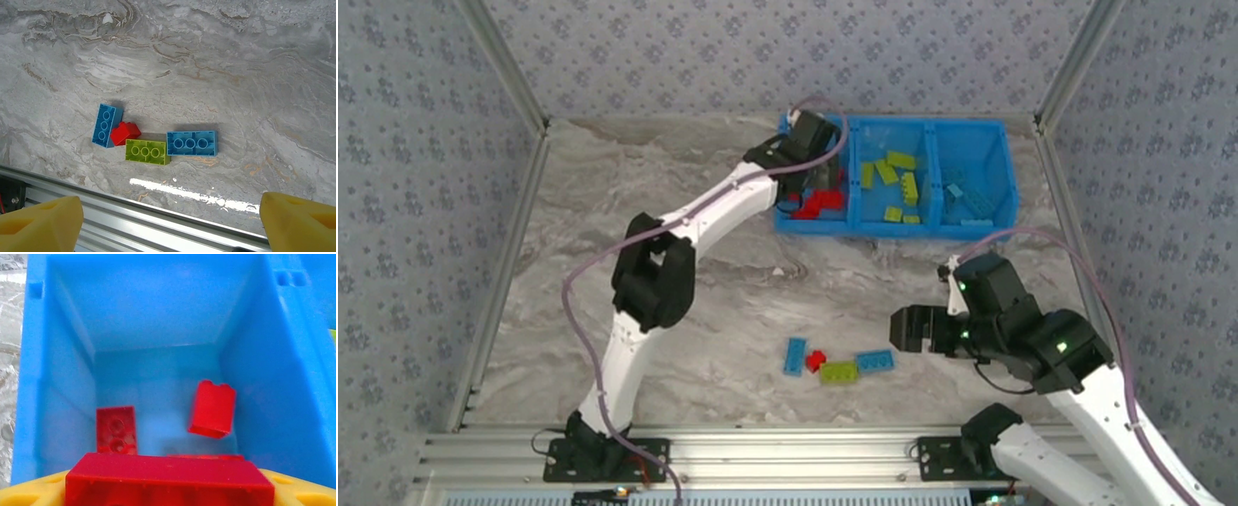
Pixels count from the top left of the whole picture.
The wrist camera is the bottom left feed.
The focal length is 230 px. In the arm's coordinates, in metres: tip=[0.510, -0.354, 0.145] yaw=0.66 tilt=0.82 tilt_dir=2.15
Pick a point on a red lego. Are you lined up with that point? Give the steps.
Red lego: at (171, 495)
Spot straight below the gripper: (167, 482)
Offset right in the image: about -0.002 m
Offset up in the image: about -0.004 m
Image right, in the arm's axes = (cos(yaw), sin(yaw)) = (cos(0.66), sin(0.66)) = (0.790, 0.613)
Image up, in the arm's axes = (-sin(yaw), cos(yaw)) = (-0.613, 0.790)
Move = offset right * image right + offset up * image up = -0.002 * (0.790, 0.613) + (-0.004) * (-0.613, 0.790) = (0.001, -0.004) m
Goal = tip + move = (0.510, -0.354) + (0.001, -0.004) = (0.511, -0.358) m
Length of the move = sqrt(0.001^2 + (-0.004)^2) = 0.004 m
Lined up (within 0.02 m)? 0.004 < 0.02, so yes
